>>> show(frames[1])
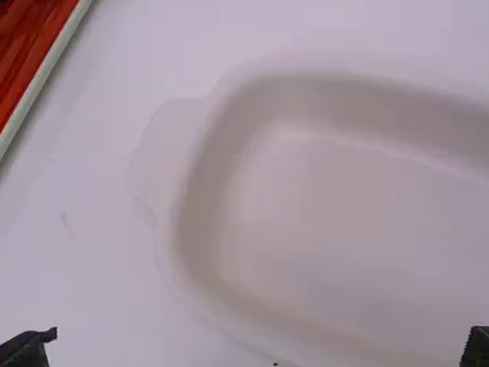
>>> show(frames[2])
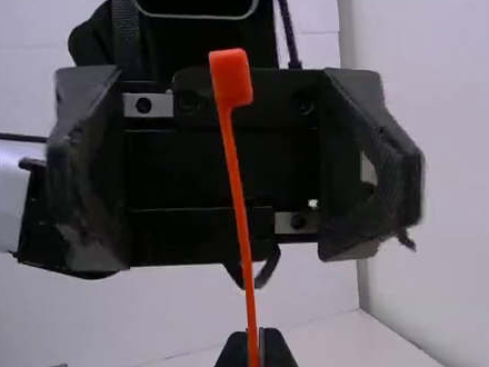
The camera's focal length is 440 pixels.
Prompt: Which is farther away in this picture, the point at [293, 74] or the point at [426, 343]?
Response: point at [426, 343]

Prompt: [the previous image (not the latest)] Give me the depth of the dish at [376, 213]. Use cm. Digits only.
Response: 23.1

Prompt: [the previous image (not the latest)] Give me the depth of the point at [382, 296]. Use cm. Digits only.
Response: 21.4

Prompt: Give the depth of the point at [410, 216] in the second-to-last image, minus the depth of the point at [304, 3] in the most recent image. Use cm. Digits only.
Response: -64.8

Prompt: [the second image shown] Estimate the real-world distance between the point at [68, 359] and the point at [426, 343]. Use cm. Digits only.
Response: 66.6

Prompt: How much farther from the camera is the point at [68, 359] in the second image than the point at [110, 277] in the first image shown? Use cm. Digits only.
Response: 56.7

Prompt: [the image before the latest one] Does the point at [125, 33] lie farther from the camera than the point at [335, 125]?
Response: Yes.

